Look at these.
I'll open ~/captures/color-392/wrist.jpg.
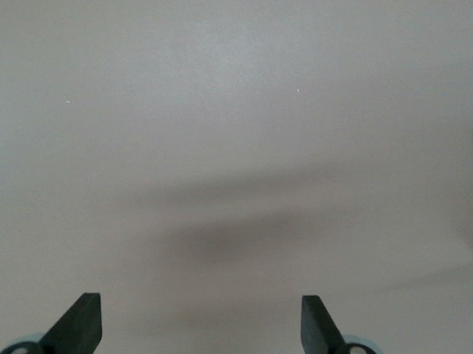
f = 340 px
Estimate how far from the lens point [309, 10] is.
roughly 46.1 cm
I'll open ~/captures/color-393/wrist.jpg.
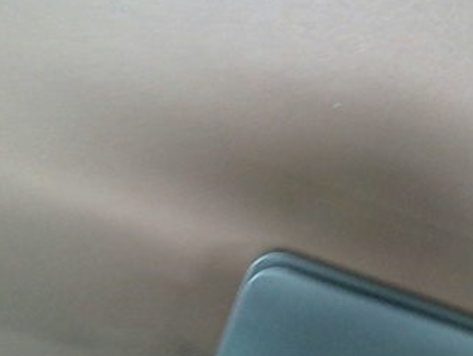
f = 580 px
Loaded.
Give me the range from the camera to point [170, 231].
roughly 19.6 cm
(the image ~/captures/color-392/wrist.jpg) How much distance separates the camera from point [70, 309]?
roughly 13.0 cm
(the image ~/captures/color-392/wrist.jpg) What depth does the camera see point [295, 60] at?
roughly 47.3 cm
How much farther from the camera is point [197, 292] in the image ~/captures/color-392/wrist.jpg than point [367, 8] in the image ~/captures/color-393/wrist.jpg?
36.0 cm
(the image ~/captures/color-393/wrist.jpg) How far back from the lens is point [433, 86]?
roughly 17.6 cm
